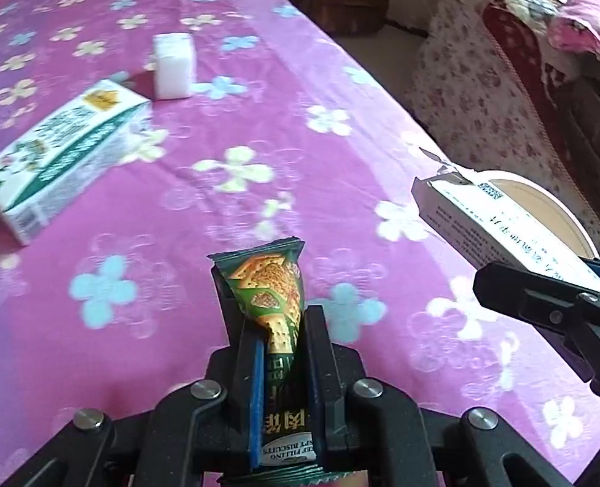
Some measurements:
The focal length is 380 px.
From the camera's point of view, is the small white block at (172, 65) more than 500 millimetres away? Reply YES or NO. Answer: NO.
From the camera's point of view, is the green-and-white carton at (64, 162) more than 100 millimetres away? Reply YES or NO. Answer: YES.
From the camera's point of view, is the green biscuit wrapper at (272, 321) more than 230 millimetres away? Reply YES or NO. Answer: NO.
